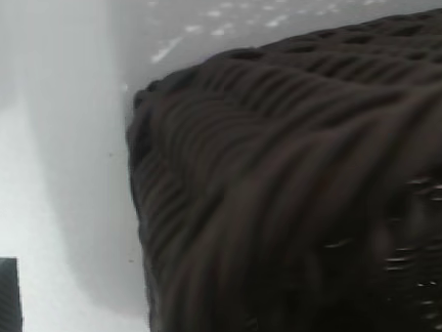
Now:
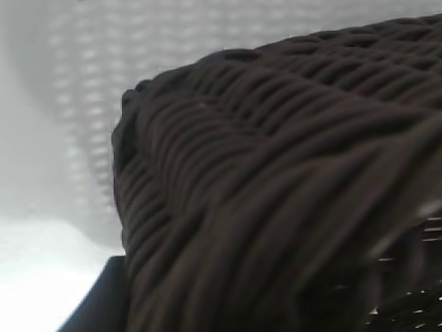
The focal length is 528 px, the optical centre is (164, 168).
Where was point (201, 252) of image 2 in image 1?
on the gripper
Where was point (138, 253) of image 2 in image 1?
on the gripper
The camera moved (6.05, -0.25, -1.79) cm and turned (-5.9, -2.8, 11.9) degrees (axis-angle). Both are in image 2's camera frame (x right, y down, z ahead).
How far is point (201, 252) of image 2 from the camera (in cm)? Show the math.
Match in image 1: it moves with the camera, so can't triangulate
Depth ≈ 7.5 cm
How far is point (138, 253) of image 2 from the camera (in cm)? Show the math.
Match in image 1: it moves with the camera, so can't triangulate
Depth ≈ 9.9 cm
